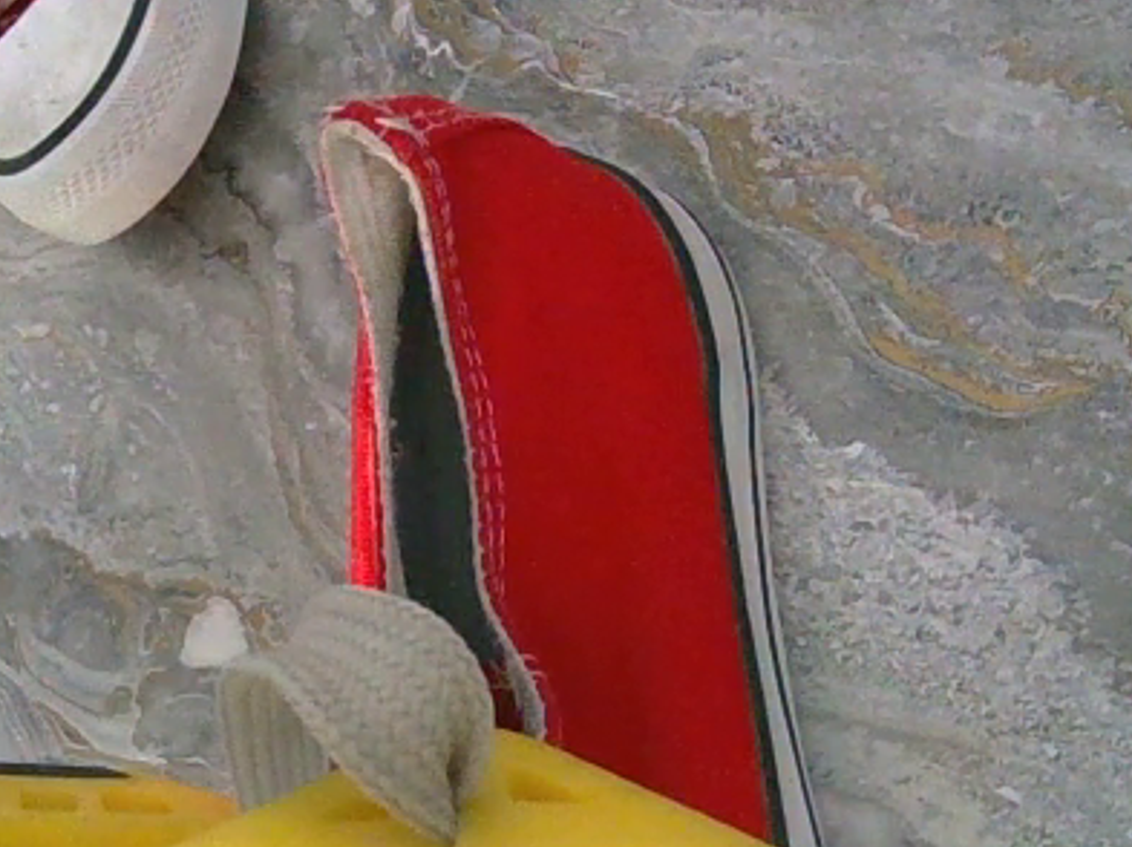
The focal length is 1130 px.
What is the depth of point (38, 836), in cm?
14.9
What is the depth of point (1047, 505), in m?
0.18
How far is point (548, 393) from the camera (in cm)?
17.3
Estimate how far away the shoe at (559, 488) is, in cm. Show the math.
Actual size ≈ 6.8 cm
Opposite edges: (352, 517), (758, 461)
Size in the image = sqrt((758 - 352)^2 + (517 - 461)^2) = 410 px
Depth = focal length * actual size / size in the image = 1130 * 6.8 / 410 = 18.7 cm
